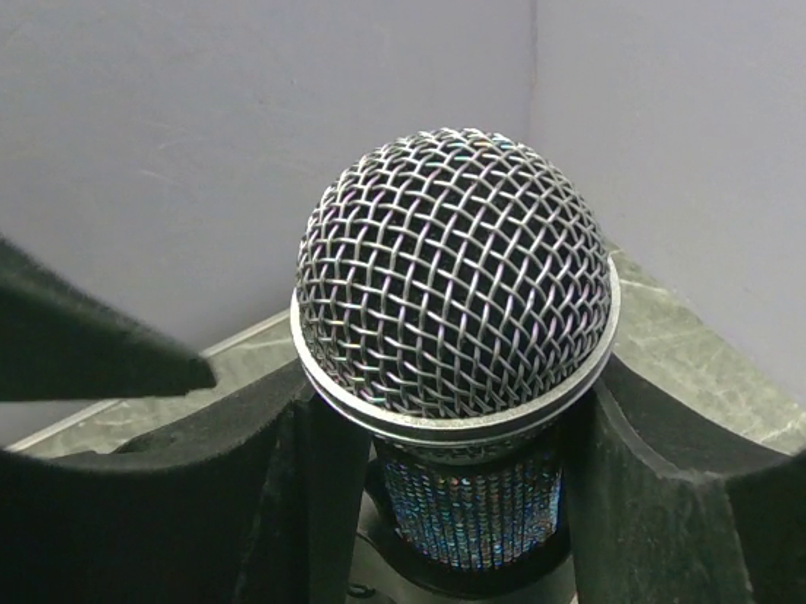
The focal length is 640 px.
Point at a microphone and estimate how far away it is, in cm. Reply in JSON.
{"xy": [454, 305], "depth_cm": 8.7}
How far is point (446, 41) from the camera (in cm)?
57.8
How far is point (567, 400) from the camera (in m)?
0.094
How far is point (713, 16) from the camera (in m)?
0.439
